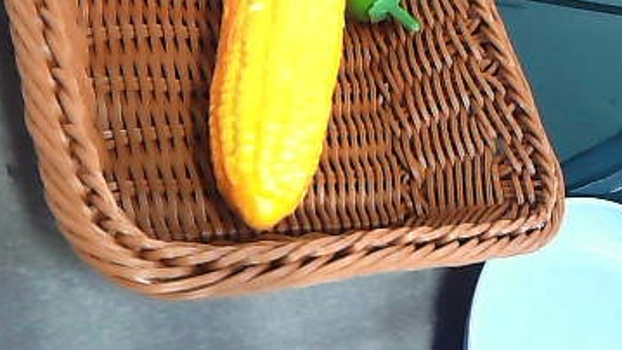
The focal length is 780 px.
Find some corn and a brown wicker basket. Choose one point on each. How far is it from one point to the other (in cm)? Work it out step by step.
Corn: pixel (278, 63), depth: about 28.3 cm
Brown wicker basket: pixel (439, 175), depth: about 34.6 cm
Offset across the image: about 6.9 cm
Depth offset = 34.6 - 28.3 = 6.3 cm
Straight-line distance = sqrt(offset across the image^2 + depth offset^2) = sqrt(6.9^2 + 6.3^2) = 9.3 cm
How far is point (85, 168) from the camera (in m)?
0.219
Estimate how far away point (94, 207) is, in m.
0.217
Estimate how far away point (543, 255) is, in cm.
38.9
